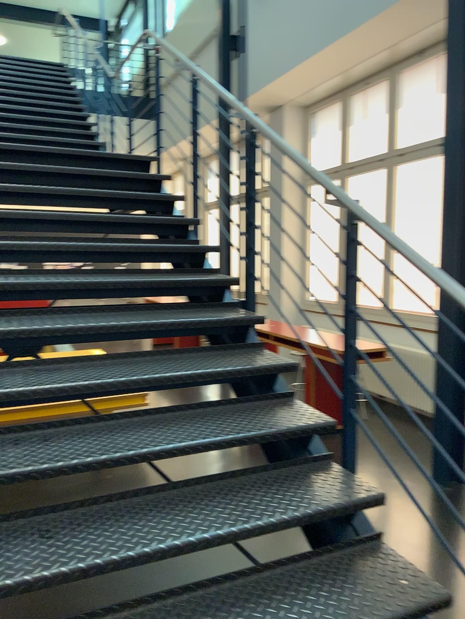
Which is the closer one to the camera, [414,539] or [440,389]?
[414,539]

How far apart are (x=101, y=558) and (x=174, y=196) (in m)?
2.89

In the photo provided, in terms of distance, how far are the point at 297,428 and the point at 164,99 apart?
312 cm

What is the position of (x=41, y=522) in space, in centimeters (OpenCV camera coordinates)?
(-57, 66, 155)

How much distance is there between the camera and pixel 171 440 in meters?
1.76

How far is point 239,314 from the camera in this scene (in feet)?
8.10

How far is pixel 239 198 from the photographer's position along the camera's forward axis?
2.97 meters

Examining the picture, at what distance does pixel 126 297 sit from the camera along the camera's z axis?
8.08ft

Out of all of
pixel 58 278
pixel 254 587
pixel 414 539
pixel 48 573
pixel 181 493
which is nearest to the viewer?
pixel 48 573

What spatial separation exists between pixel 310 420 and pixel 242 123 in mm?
1774

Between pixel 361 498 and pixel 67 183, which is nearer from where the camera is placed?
pixel 361 498

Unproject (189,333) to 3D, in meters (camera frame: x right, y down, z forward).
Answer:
(-0.19, 0.14, 2.36)

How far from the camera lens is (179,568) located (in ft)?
8.76

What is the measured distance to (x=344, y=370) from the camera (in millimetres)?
2023

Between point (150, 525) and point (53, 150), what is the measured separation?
3.28 metres

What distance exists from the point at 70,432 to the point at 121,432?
0.17 meters

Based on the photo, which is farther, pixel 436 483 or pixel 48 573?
pixel 436 483

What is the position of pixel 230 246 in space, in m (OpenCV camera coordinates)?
(-0.01, -0.33, 2.99)

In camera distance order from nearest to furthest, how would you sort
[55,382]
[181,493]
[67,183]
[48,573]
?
[48,573] → [181,493] → [55,382] → [67,183]

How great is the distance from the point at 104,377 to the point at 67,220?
1.47m

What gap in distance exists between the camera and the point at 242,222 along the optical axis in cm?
294

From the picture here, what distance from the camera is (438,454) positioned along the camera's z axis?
3826mm

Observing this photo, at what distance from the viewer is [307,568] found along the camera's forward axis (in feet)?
5.25
